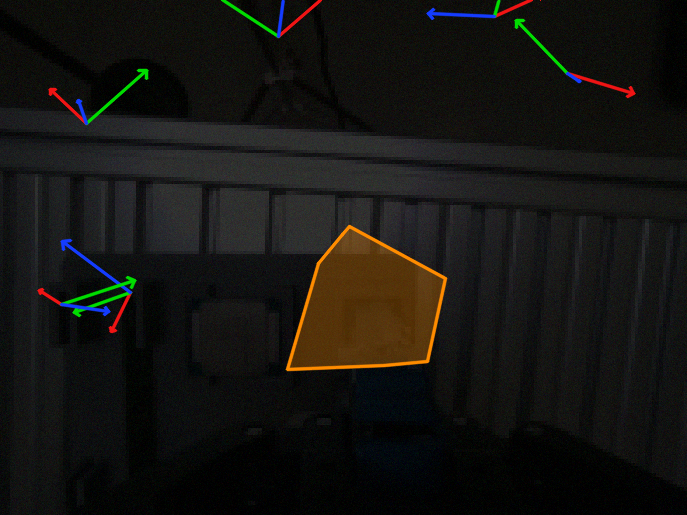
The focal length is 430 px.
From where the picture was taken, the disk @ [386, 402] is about 12 centimeters away.
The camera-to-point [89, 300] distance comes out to 23 centimeters.
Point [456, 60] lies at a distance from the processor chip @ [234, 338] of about 104 centimeters.
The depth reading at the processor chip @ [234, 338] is 23 centimeters.
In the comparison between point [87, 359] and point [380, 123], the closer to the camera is point [87, 359].
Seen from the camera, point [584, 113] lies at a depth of 106 centimeters.
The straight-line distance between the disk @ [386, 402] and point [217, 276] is 15 centimeters.
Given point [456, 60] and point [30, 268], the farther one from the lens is point [456, 60].
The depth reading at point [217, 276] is 24 centimeters.
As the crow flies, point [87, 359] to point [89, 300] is 4 centimeters.
